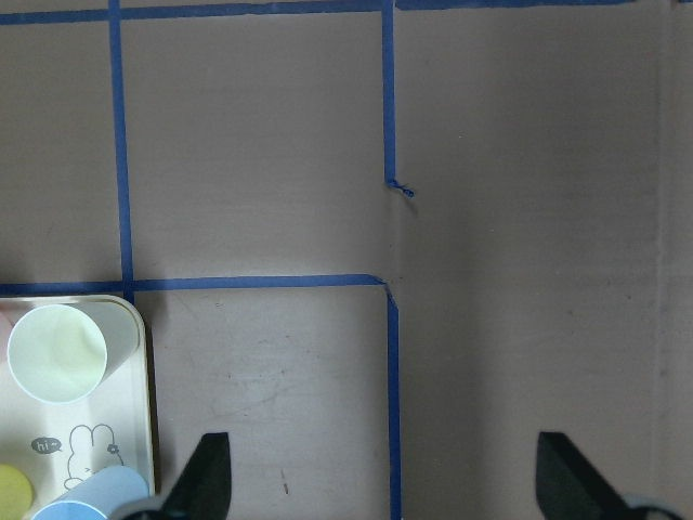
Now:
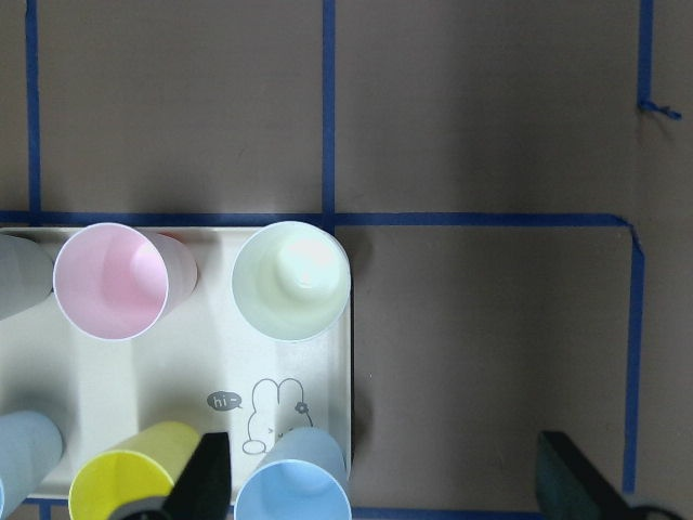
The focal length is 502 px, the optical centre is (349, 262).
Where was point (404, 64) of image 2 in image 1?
[186, 151]
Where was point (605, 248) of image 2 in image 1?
[365, 304]
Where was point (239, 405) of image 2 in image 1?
[59, 449]
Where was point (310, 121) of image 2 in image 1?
[107, 201]
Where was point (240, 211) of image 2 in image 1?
[51, 280]
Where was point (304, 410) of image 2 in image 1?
[115, 450]
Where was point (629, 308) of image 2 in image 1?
[388, 354]
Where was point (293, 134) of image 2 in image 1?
[94, 213]
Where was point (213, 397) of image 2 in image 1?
[37, 442]
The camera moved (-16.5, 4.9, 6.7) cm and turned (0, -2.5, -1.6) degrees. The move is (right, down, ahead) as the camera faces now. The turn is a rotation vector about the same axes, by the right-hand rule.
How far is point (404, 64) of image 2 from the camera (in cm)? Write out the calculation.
Same point in image 1: (186, 151)
Lens distortion: small
With the camera's turn undone = (186, 151) rotated by (0, 2.5, 1.6) degrees = (213, 148)
Shift in x = 213 − 404 = -191 px
Pixels from centre = 213 − 349 = -136 px
Depth = (focal length × move right − pixels from centre × move ahead) / shift = (502 × (-16.5) − (-136) × 6.7) / (-191) = (-8283 − (-911.2)) / (-191) = -7371.8 / (-191) = 38.6 cm
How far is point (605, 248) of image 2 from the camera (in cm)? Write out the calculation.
Same point in image 1: (365, 304)
Lens distortion: small
With the camera's turn undone = (365, 304) rotated by (0, 2.5, 1.6) degrees = (386, 305)
Shift in x = 386 − 605 = -219 px
Pixels from centre = 386 − 349 = 37 px
Depth = (focal length × move right − pixels from centre × move ahead) / shift = (502 × (-16.5) − 37 × 6.7) / (-219) = (-8283 − 247.9) / (-219) = -8530.9 / (-219) = 39.0 cm
